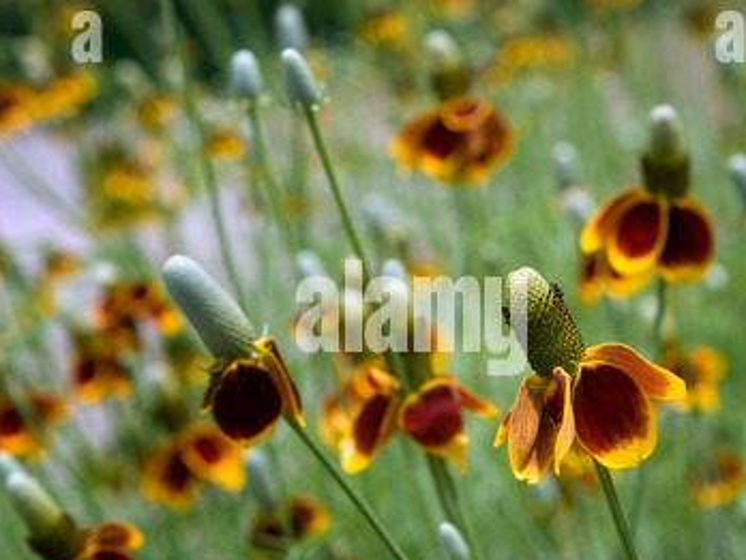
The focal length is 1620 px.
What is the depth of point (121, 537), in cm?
41.5
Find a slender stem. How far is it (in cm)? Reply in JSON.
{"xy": [642, 483], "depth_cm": 40.8}
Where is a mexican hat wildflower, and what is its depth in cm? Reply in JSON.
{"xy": [575, 391], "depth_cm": 32.8}
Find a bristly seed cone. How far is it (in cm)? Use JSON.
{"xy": [543, 322], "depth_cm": 32.3}
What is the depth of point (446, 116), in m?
0.544
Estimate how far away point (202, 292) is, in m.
0.341
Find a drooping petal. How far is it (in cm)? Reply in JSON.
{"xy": [612, 417], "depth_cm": 32.3}
